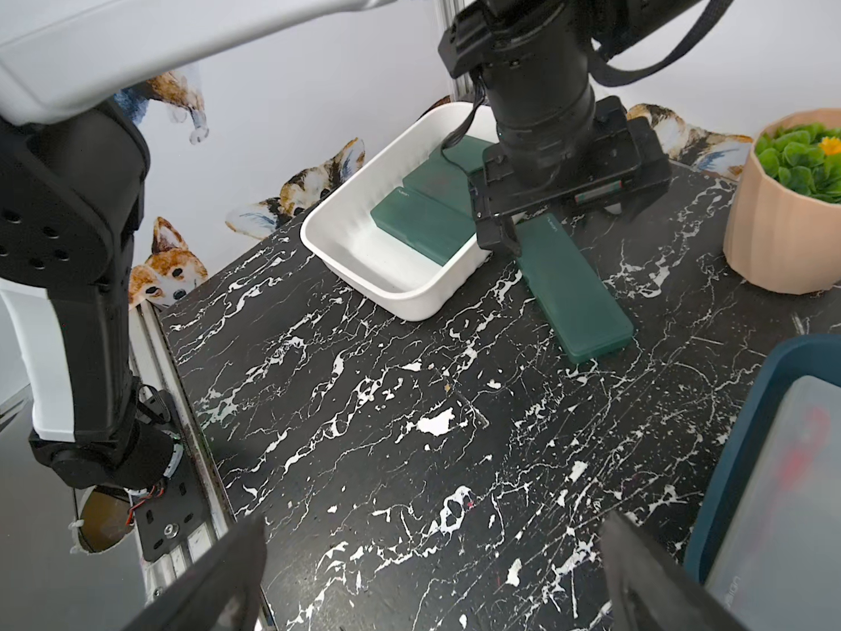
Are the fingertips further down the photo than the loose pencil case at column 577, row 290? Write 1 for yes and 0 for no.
1
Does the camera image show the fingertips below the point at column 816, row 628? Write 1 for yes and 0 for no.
0
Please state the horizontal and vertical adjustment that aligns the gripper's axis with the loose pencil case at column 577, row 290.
right: 16.0cm; down: 8.2cm
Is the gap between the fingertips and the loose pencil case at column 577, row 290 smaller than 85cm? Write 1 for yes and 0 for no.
1
